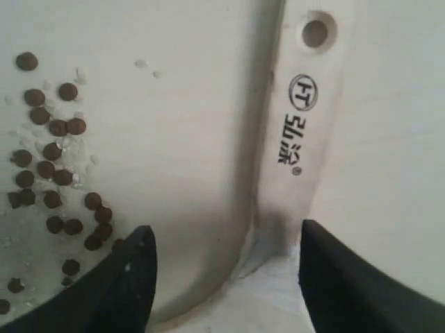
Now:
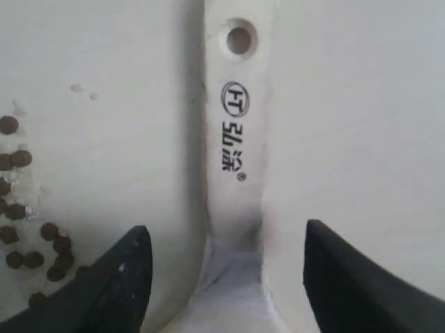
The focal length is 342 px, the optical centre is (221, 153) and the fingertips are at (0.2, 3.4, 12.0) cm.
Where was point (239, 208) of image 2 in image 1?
[288, 202]
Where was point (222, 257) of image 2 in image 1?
[263, 248]
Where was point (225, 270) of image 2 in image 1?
[264, 261]
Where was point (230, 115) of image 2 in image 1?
[295, 108]
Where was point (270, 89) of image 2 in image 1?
[340, 86]
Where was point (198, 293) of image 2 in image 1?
[233, 279]
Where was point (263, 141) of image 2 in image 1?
[324, 137]
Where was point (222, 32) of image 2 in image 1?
[300, 23]
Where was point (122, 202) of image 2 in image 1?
[168, 181]
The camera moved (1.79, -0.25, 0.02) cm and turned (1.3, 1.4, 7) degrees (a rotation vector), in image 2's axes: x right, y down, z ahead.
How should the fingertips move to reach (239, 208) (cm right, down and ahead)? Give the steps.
In image 1: (288, 202)
Lens distortion: small
With the camera's turn undone = (288, 202) rotated by (-1.3, -1.4, -7) degrees = (286, 202)
Parallax in x = 286 - 239 = 47 px
Pixels from centre = 286 - 221 = 65 px
Depth = (focal length * move right - pixels from centre * move ahead) / parallax = (342 * 1.79 - 65 * 0.02) / 47 = (612.18 - 1.3) / 47 = 610.88 / 47 = 13.0 cm
Right of the camera = (x - centre x) * depth / focal length = (239 - 221) * 13.0 / 342 = 0.7 cm
Down from the camera = (y - centre y) * depth / focal length = (208 - 153) * 13.0 / 342 = 2.1 cm
Offset = (right, down, depth) - fingertips = (0.7, 2.1, 13.0) - (0.2, 3.4, 12.0) = (0.5, -1.3, 1.0) cm
Would the fingertips close on that exact spot? maybe
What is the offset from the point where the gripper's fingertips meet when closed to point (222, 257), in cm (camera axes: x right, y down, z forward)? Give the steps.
In image 1: (263, 248)
Lens distortion: small
With the camera's turn undone = (263, 248) rotated by (-1.3, -1.4, -7) degrees = (267, 251)
Parallax in x = 267 - 222 = 45 px
Pixels from centre = 267 - 221 = 46 px
Depth = (focal length * move right - pixels from centre * move ahead) / parallax = (342 * 1.79 - 46 * 0.02) / 45 = (612.18 - 0.92) / 45 = 611.26 / 45 = 13.6 cm
Right of the camera = (x - centre x) * depth / focal length = (222 - 221) * 13.6 / 342 = 0.0 cm
Down from the camera = (y - centre y) * depth / focal length = (257 - 153) * 13.6 / 342 = 4.1 cm
Offset = (right, down, depth) - fingertips = (0.0, 4.1, 13.6) - (0.2, 3.4, 12.0) = (-0.2, 0.7, 1.6) cm
Would the fingertips close on that exact spot? maybe
